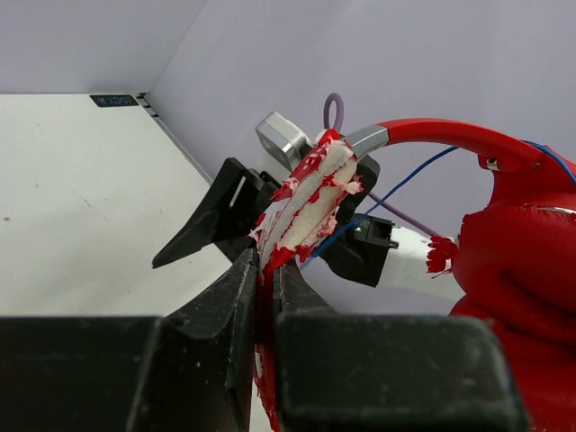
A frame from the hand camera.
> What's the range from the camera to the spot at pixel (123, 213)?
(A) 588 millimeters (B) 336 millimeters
A
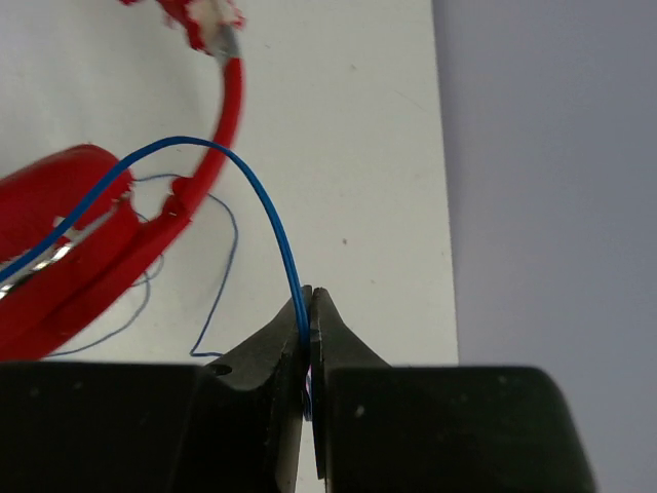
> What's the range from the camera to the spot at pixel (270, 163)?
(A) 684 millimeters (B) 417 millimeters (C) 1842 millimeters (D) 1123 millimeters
B
